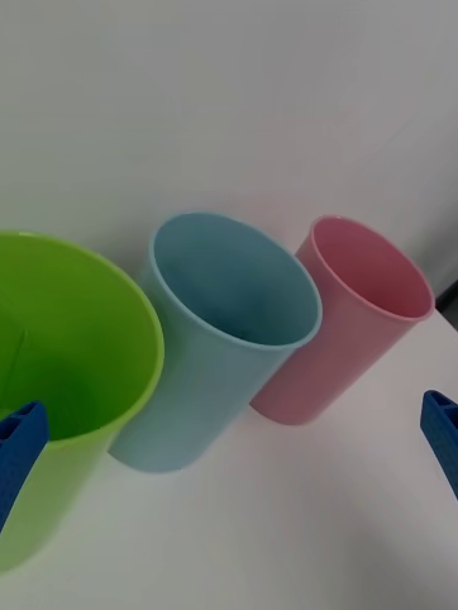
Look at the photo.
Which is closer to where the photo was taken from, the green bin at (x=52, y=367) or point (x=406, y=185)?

the green bin at (x=52, y=367)

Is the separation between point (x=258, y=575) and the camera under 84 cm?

yes

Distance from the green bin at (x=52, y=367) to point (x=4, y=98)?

~22.3 cm

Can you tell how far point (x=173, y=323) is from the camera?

~38.1 cm

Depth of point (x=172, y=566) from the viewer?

~47.1 cm

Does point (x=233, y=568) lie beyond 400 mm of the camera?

yes

